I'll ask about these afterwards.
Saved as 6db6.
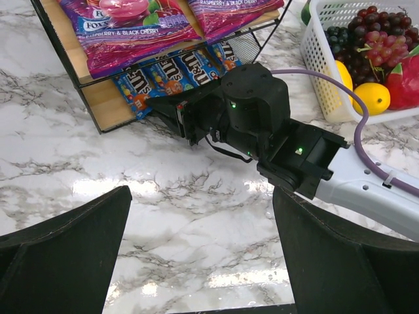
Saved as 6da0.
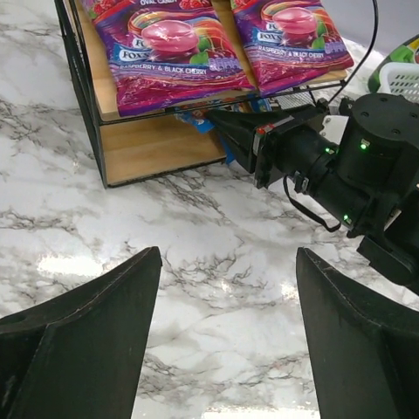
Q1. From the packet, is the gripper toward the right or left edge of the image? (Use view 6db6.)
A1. Right.

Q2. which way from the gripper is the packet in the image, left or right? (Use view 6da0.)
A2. Right.

